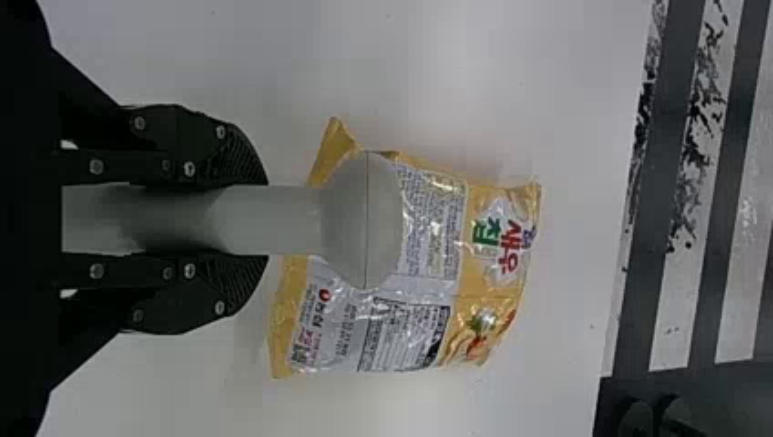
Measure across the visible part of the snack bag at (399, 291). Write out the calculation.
True size ≈ 15.2 cm
Opposite edges: (381, 371), (430, 164)
Size in pixels = sqrt((430 - 381)^2 + (371 - 164)^2) = 213 px
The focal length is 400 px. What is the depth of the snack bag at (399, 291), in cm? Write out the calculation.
Distance from the camera = focal length * true size / size in pixels = 400 * 15.2 / 213 = 28.5 cm
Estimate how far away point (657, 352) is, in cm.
203.8
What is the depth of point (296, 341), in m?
0.266
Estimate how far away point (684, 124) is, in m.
2.010
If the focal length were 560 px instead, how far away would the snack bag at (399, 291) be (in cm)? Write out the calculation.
Distance from the camera = focal length * true size / size in pixels = 560 * 15.2 / 213 = 40.0 cm
